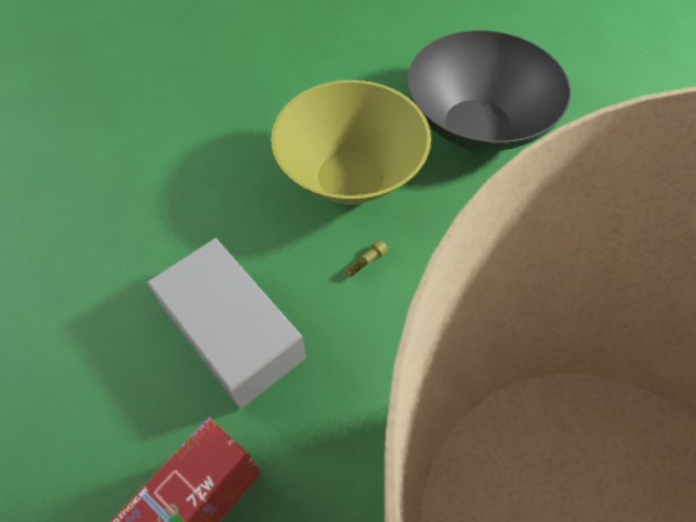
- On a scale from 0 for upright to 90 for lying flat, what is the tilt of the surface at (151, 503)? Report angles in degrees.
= 90
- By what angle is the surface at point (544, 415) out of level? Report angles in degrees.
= 0
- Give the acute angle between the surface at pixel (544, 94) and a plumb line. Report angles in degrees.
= 38
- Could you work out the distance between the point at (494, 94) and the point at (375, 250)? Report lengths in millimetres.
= 160
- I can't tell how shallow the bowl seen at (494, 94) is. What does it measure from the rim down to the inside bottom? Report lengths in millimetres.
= 36
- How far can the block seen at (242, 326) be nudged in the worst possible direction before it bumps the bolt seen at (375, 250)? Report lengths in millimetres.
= 50
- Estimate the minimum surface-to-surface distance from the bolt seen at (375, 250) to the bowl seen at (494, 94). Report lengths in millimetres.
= 78
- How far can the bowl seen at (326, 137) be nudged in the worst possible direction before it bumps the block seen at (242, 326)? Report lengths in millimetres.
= 53
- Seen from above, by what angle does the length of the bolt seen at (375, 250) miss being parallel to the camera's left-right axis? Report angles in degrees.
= 43
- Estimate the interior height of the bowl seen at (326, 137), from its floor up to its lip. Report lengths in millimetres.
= 37
